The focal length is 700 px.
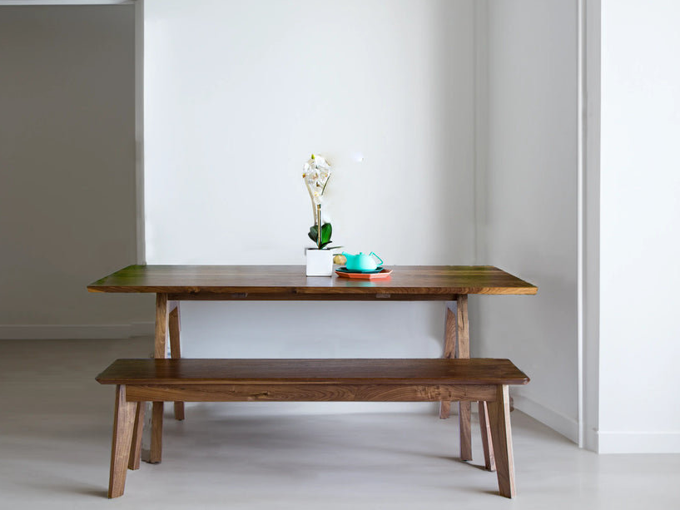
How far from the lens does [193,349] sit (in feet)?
13.0

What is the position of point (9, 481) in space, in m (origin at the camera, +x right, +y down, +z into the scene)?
(-1.29, 0.89, 2.72)

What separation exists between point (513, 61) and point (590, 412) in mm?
1872

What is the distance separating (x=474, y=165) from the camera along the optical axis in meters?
4.10

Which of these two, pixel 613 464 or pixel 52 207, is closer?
pixel 613 464

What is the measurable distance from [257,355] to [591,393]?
5.84ft

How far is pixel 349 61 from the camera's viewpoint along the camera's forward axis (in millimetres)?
4034

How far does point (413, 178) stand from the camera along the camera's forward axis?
4.08 metres

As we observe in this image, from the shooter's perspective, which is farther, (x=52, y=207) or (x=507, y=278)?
(x=52, y=207)

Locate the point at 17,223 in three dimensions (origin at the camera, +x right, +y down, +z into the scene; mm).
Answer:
(-2878, -283, 6196)

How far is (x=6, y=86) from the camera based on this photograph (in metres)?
6.11

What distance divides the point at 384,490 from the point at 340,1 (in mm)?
2702

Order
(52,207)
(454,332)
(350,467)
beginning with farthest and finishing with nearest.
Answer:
1. (52,207)
2. (454,332)
3. (350,467)

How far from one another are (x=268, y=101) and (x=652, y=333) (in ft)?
7.66

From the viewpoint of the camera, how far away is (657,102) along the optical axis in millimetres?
3111

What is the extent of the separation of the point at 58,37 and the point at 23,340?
2683 millimetres

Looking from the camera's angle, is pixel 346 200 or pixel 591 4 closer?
pixel 591 4

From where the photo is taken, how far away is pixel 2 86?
20.0 feet

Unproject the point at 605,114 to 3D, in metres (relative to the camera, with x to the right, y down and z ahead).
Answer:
(1.16, -0.61, 3.11)

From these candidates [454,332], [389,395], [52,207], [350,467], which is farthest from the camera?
[52,207]

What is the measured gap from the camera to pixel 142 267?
359cm

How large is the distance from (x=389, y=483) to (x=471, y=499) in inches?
13.1

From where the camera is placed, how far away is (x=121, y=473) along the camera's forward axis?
102 inches
